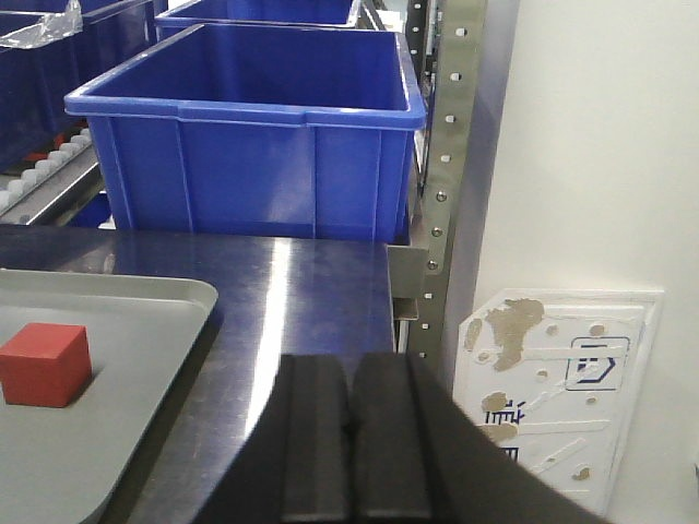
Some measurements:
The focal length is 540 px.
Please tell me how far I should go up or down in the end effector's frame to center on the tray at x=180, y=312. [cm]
The gripper's vertical error to the tray at x=180, y=312, expressed in its own frame, is 12.4 centimeters down.

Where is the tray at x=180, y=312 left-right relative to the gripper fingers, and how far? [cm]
About 12.4 centimeters left.

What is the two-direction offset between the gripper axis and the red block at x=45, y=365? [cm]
Move the gripper 16.2 centimeters left and 9.6 centimeters down.

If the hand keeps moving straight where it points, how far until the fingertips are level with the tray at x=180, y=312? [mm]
It's 264 millimeters.

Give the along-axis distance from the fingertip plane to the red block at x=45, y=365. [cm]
Roughly 15.3 centimeters ahead of the tips.

